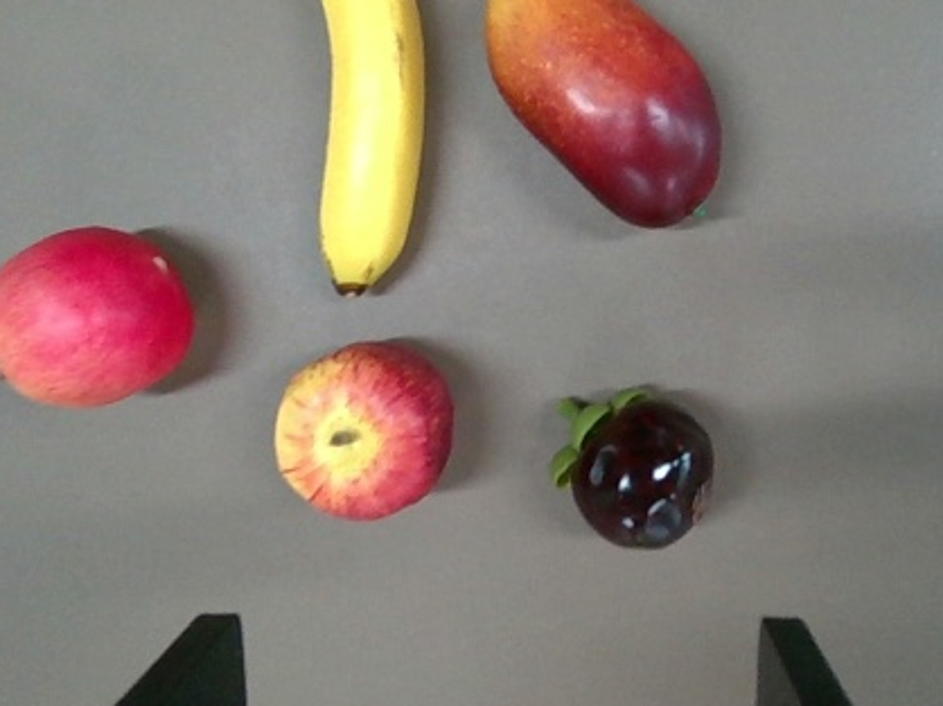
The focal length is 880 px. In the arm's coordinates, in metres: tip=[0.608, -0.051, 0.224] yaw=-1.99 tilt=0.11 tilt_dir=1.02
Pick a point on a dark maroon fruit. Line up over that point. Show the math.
Dark maroon fruit: at (635, 465)
Going straight down, the gripper lands at: (581, 455)
Error right in the image ≈ 0.022 m
Error up in the image ≈ -0.002 m
Image right, in the arm's axes = (cos(yaw), sin(yaw)) = (cos(-1.99), sin(-1.99)) = (-0.407, -0.913)
Image up, in the arm's axes = (-sin(yaw), cos(yaw)) = (0.913, -0.407)
Move = error right × image right + error up × image up = 0.022 × (-0.407, -0.913) + (-0.002) × (0.913, -0.407) = (-0.011, -0.019) m
Goal = tip + move = (0.608, -0.051) + (-0.011, -0.019) = (0.597, -0.070) m
Distance to move = √((-0.011)² + (-0.019)²) = 0.022 m
Already lined up (within 0.02 m)? 0.022 ≥ 0.02, so no
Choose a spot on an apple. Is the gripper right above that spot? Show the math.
Apple: at (364, 413)
Going straight down, the gripper lands at: (581, 455)
Error right in the image ≈ -0.082 m
Error up in the image ≈ 0.019 m
Image right, in the arm's axes = (cos(yaw), sin(yaw)) = (cos(-1.99), sin(-1.99)) = (-0.407, -0.913)
Image up, in the arm's axes = (-sin(yaw), cos(yaw)) = (0.913, -0.407)
Move = error right × image right + error up × image up = -0.082 × (-0.407, -0.913) + 0.019 × (0.913, -0.407) = (0.051, 0.067) m
Goal = tip + move = (0.608, -0.051) + (0.051, 0.067) = (0.659, 0.016) m
Distance to move = √(0.051² + 0.067²) = 0.084 m
Lined up (within 0.02 m)? 0.084 ≥ 0.02, so no
